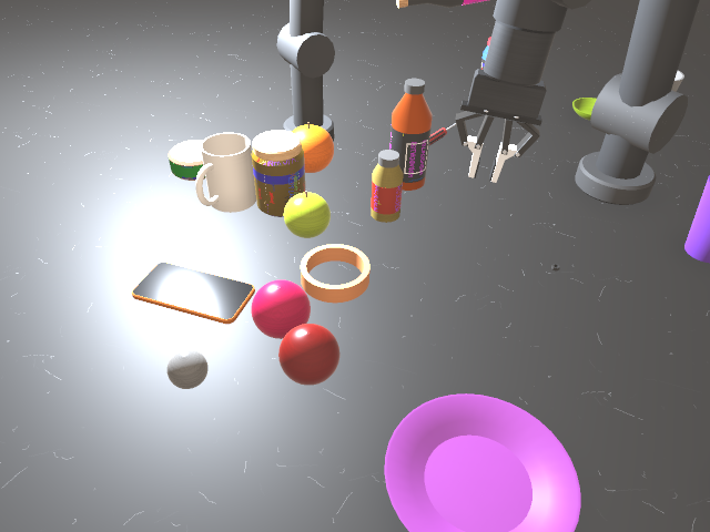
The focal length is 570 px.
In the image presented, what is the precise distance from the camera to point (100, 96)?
1186mm

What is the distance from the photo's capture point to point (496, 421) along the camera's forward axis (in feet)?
1.913

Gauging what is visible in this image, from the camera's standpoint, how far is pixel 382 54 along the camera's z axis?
1.392 meters

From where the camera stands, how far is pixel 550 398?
2.037 feet

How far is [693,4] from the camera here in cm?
72.0

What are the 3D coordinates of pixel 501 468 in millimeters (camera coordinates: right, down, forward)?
(143, 197, 552)

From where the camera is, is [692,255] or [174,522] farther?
[692,255]

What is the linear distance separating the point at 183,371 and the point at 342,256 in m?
0.279

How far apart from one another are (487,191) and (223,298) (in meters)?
0.470

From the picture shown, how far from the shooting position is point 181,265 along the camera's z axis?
0.781 meters

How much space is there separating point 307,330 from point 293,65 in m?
0.531

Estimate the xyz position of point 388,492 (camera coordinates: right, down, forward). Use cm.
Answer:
(3.1, 20.5, 51.4)

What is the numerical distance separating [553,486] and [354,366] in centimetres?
23.9

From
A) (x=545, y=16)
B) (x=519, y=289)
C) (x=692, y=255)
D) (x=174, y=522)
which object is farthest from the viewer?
(x=692, y=255)

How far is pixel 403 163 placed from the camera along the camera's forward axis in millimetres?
901

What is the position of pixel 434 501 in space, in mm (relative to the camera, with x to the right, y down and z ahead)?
(73, 218, 526)

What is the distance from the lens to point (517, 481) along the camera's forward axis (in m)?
0.542

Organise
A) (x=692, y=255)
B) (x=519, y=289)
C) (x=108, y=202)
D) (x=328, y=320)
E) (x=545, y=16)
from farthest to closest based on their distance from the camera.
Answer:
(x=108, y=202) > (x=692, y=255) > (x=519, y=289) > (x=328, y=320) > (x=545, y=16)

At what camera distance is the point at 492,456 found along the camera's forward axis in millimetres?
562

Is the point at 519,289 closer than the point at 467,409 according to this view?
No

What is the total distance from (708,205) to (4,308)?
923mm

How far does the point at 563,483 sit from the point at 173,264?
0.551 metres
